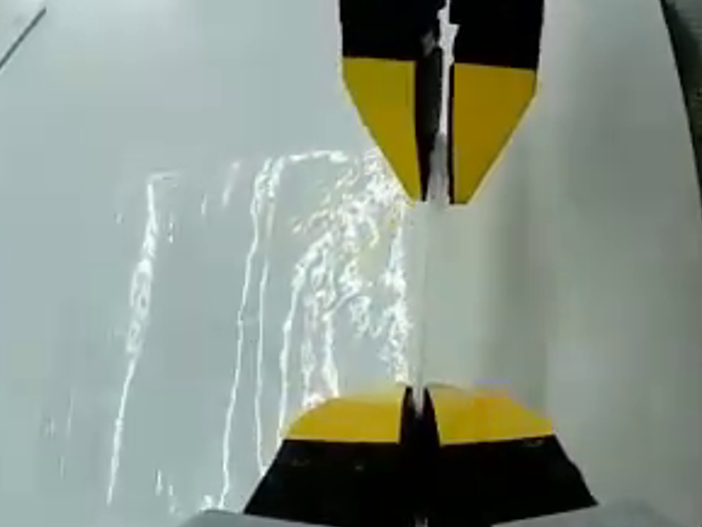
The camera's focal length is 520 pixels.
Looking through the camera, the surface at (35, 78) is about 0.37 meters away.
The distance from the surface at (433, 125) to the surface at (474, 134) is 0.02 meters.
The range from the camera to the surface at (239, 389) is 0.19 meters.
From the lens, the surface at (144, 219) is about 0.25 meters away.
The surface at (460, 154) and the surface at (212, 448) are 0.14 meters apart.
In this image, the depth of the surface at (460, 154) is roughly 0.14 meters.
